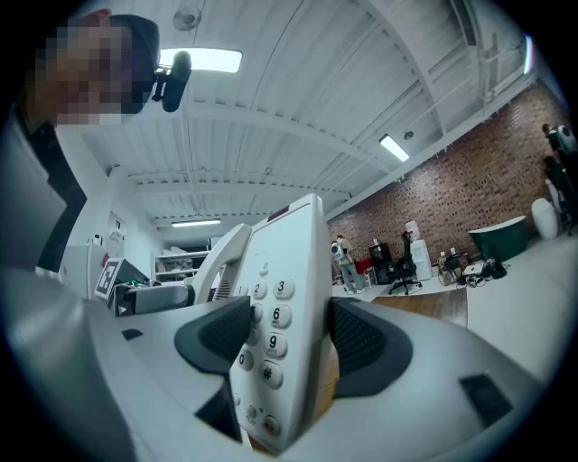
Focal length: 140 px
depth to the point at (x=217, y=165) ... 190 cm
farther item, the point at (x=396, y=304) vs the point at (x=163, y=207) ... the point at (x=163, y=207)
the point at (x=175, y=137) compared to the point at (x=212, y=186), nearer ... the point at (x=175, y=137)
